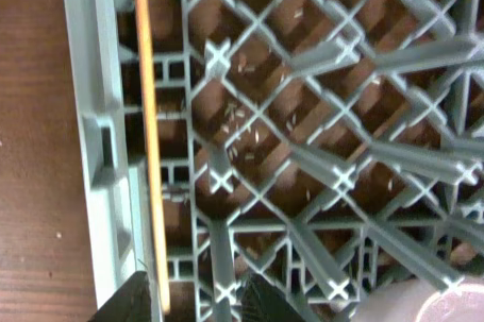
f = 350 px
**If you ran np.flipud on the photo, which side would the small white bowl at (465, 314) appear on, right or left?
A: right B: left**
A

**If the picture stays fixed, which way must the frame move to put the small white bowl at (465, 314) in the centre, left or right?
A: left B: right**
B

